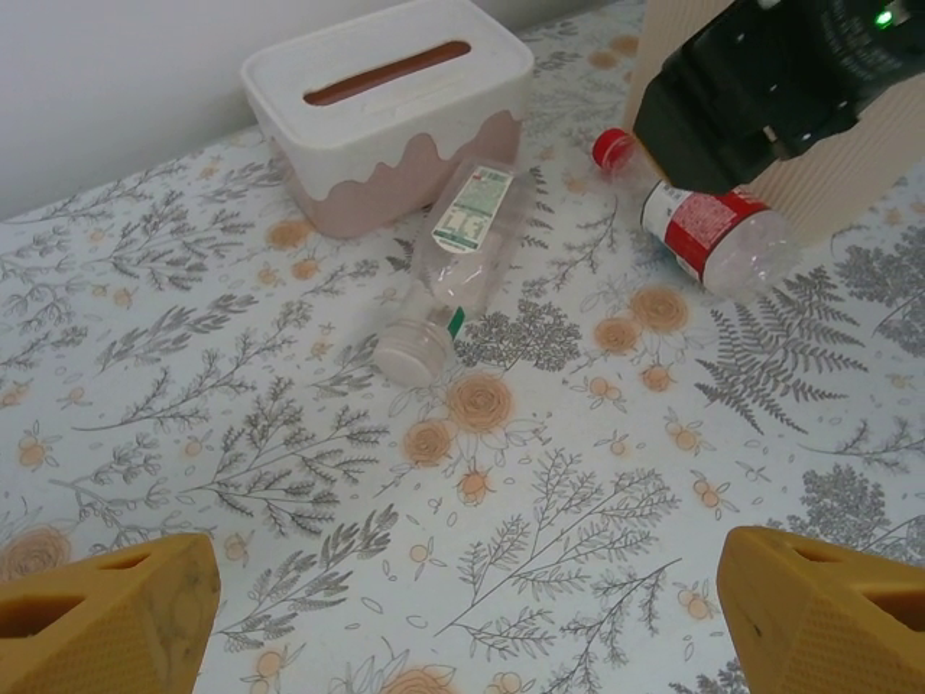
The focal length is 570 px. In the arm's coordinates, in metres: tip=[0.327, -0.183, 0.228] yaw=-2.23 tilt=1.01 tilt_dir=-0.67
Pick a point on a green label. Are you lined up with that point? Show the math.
Green label: pixel (460, 246)
Going straight down, the gripper lands at: (461, 660)
Error right in the image ≈ 0.000 m
Error up in the image ≈ 0.219 m
Image right, in the arm's axes = (cos(yaw), sin(yaw)) = (cos(-2.23), sin(-2.23)) = (-0.612, -0.790)
Image up, in the arm's axes = (-sin(yaw), cos(yaw)) = (0.790, -0.612)
Move = error right × image right + error up × image up = 0.000 × (-0.612, -0.790) + 0.219 × (0.790, -0.612) = (0.173, -0.134) m
Goal = tip + move = (0.327, -0.183) + (0.173, -0.134) = (0.500, -0.317) m
Distance to move = √(0.173² + (-0.134)²) = 0.219 m
Lined up (within 0.02 m)? 0.219 ≥ 0.02, so no
